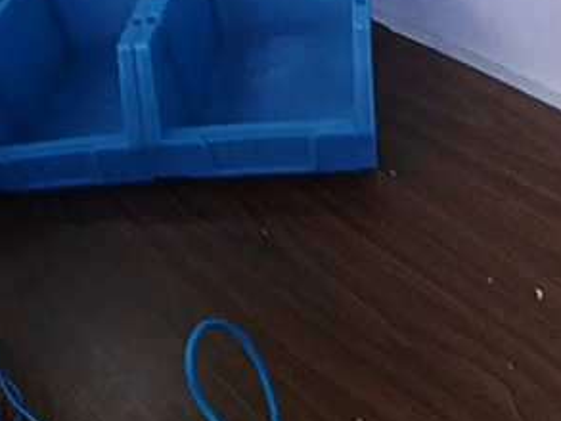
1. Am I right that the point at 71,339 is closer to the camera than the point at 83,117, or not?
Yes
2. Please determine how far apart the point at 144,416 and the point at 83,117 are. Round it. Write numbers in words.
Twenty-nine centimetres
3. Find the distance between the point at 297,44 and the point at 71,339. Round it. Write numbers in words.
Thirty-two centimetres
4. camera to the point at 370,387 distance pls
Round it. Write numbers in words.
Thirty-five centimetres
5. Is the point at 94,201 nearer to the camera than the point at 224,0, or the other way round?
The point at 94,201
